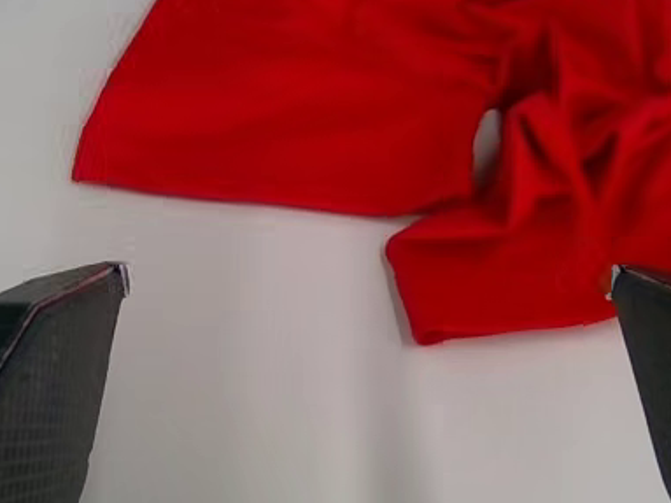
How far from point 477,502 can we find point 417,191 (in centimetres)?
10.1

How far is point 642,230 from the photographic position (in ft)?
0.715

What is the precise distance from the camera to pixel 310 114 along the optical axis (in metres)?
0.243

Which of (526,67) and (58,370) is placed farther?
(526,67)

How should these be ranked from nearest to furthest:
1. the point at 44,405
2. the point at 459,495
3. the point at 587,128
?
1. the point at 44,405
2. the point at 459,495
3. the point at 587,128

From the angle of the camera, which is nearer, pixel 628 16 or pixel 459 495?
pixel 459 495

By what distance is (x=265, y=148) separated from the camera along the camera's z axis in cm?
23.4

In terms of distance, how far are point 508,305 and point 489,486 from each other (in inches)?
2.05

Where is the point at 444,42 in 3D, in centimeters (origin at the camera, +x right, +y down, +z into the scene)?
(4.2, -8.2, 27.0)

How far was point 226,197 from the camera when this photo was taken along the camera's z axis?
8.81 inches

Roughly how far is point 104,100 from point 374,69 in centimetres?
9.8

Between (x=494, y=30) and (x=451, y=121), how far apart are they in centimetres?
5.3

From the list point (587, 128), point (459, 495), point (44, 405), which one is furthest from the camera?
point (587, 128)

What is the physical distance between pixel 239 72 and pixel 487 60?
0.315ft

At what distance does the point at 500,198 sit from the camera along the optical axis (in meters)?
0.221

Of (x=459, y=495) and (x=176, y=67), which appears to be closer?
(x=459, y=495)

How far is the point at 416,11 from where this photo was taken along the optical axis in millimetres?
275

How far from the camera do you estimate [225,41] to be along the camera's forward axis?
26.3 cm

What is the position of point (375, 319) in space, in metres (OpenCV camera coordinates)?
(0.012, 0.020, 0.202)

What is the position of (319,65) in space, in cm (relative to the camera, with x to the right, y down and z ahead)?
(-0.6, -6.9, 25.5)

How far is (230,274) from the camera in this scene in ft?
0.686

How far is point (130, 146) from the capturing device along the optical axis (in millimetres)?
229

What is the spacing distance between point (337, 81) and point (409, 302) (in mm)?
95
